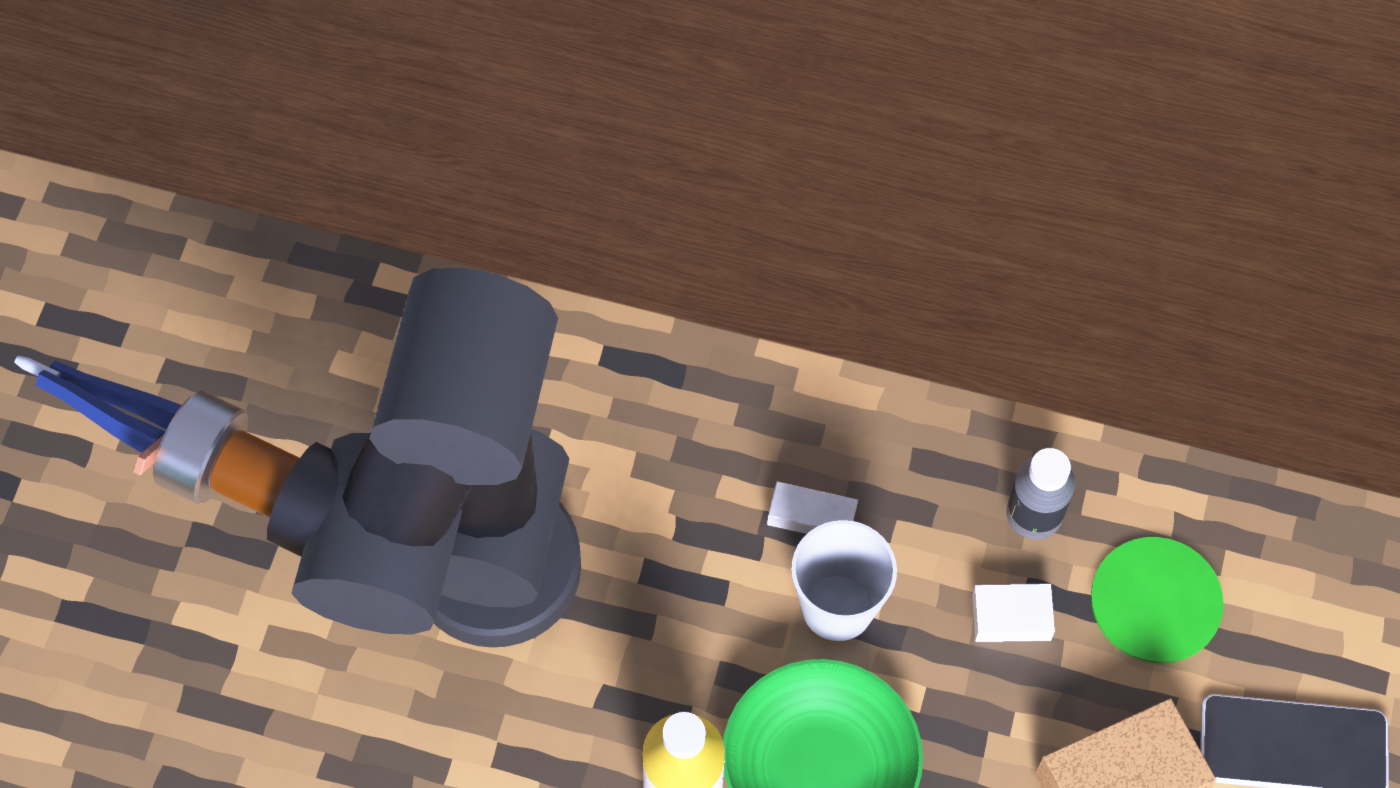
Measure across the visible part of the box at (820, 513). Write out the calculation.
Physical span ≈ 6.4 cm
Edges: (771, 503), (850, 520)
Span in pixels = √((850 - 771)² + (520 - 503)²) = 81 px
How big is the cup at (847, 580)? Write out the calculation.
Physical span ≈ 8.6 cm
Edges: (830, 522), (862, 631)
Span in pixels = √((862 - 830)² + (631 - 522)²) = 114 px
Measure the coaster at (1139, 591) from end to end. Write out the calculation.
Physical span ≈ 10.3 cm
Edges: (1097, 570), (1216, 629)
Span in pixels = √((1216 - 1097)² + (629 - 570)²) = 133 px
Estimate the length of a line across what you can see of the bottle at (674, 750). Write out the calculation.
Physical span ≈ 5.8 cm
Edges: (643, 750), (724, 750)
Span in pixels = 724 - 643 = 81 px
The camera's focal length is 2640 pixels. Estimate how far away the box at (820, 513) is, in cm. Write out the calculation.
Depth = focal length × physical span / span in pixels = 2640 × 6.4 / 81 = 208.6 cm
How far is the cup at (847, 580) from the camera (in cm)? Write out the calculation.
Depth = focal length × physical span / span in pixels = 2640 × 8.6 / 114 = 199.2 cm
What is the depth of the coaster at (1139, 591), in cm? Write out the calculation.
Depth = focal length × physical span / span in pixels = 2640 × 10.3 / 133 = 204.5 cm
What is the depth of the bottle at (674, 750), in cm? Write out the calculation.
Depth = focal length × physical span / span in pixels = 2640 × 5.8 / 81 = 189.0 cm
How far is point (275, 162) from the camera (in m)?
2.961
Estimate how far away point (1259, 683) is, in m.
2.045
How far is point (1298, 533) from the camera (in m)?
2.097
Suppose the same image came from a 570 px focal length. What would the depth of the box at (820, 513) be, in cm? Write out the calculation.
Depth = focal length × physical span / span in pixels = 570 × 6.4 / 81 = 45.0 cm
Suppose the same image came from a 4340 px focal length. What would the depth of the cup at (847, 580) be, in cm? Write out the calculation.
Depth = focal length × physical span / span in pixels = 4340 × 8.6 / 114 = 327.4 cm
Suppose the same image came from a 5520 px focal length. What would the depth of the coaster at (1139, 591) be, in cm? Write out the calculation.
Depth = focal length × physical span / span in pixels = 5520 × 10.3 / 133 = 427.5 cm
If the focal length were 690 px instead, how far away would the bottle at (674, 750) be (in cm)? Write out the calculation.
Depth = focal length × physical span / span in pixels = 690 × 5.8 / 81 = 49.4 cm
